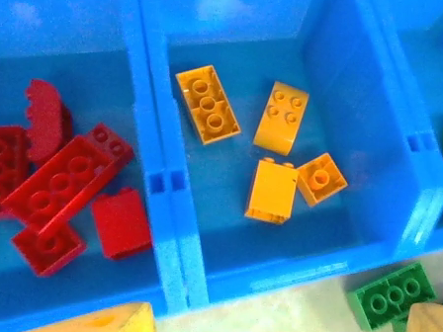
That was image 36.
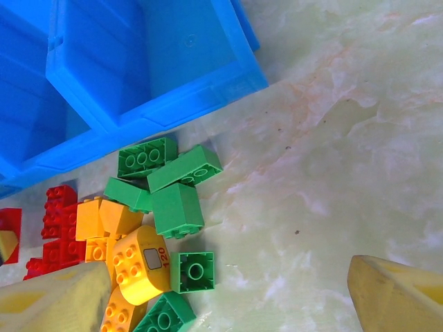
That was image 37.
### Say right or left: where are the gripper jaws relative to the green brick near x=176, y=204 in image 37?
right

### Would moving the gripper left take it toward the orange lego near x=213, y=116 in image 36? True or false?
true

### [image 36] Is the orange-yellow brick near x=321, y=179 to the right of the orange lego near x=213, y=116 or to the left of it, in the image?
right

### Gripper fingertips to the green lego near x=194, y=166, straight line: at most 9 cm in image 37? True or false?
false

